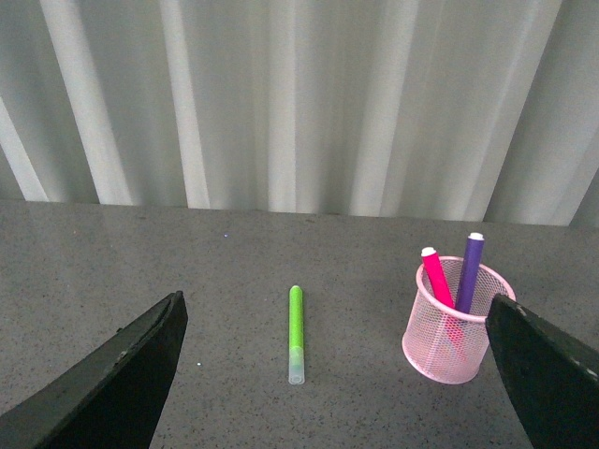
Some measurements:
In the pointing direction, the distance still to close between the jaws and the purple pen is 19.8 centimetres.
Moving straight along its axis, the tool tip reaches the level of the cup after 17.4 centimetres.
To line up with the purple pen, the gripper must shift right.
In the gripper's frame, the cup sits relative to its pointing line, up or down, at 19.7 centimetres down.
For the fingers to line up with the cup, the hand should shift 13.0 centimetres to the right.
